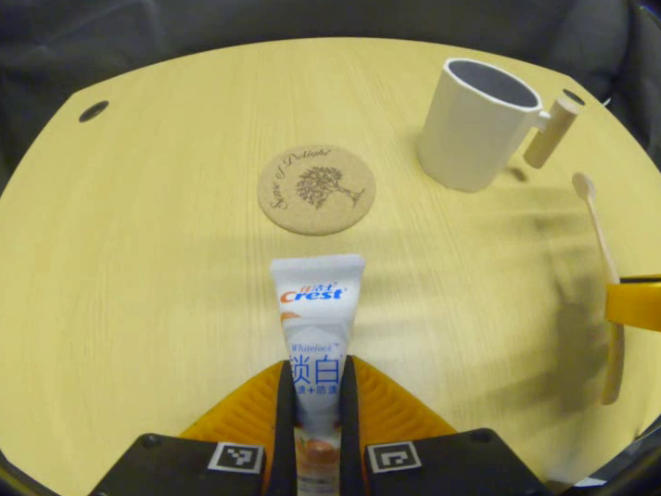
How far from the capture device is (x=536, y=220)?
8.59 inches

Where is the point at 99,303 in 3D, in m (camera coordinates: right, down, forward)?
(-0.172, 0.050, 0.168)

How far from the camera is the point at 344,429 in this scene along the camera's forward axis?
85mm

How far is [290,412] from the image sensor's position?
9.6cm

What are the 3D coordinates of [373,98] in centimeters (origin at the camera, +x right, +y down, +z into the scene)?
(4.9, -18.6, 28.4)

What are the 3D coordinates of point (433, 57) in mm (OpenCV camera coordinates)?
(172, -347, 360)

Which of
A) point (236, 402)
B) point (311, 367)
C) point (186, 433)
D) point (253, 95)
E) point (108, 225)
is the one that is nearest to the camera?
point (186, 433)

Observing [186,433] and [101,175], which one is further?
[101,175]

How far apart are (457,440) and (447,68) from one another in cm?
23.3

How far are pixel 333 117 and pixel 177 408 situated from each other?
0.31m

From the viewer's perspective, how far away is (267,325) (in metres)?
0.17

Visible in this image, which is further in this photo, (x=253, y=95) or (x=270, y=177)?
(x=253, y=95)

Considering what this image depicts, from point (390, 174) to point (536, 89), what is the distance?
41.0cm

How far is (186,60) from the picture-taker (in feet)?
1.11

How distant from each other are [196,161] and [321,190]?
0.392 ft

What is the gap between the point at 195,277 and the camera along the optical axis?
0.18 m

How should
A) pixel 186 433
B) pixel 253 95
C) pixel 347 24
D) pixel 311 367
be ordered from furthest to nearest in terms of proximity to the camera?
1. pixel 347 24
2. pixel 253 95
3. pixel 311 367
4. pixel 186 433

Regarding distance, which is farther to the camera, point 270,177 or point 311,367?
point 270,177

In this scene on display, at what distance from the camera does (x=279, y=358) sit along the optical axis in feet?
0.54

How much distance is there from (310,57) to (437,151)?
0.28m

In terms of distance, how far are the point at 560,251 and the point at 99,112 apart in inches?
22.90

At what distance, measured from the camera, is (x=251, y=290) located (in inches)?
7.19

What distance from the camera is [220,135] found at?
0.812ft
